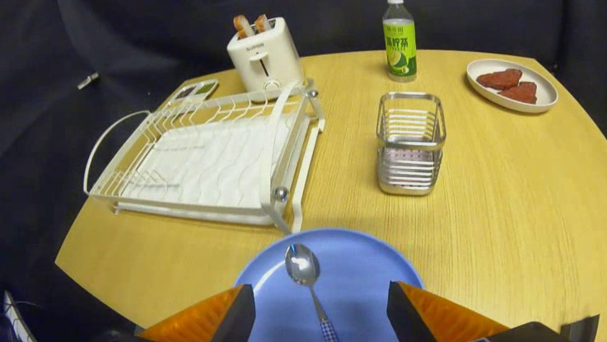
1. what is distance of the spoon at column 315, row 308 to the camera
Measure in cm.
Looks like 23.4 cm.
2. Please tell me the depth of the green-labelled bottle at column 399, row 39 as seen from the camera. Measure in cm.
42.1 cm, roughly.
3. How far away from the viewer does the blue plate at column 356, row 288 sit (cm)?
Approximately 23.8 cm.
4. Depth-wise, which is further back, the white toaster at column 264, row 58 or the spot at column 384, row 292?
Looks like the white toaster at column 264, row 58.
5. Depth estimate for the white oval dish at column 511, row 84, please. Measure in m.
0.384 m, roughly.
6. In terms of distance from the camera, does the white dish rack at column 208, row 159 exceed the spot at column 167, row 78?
no
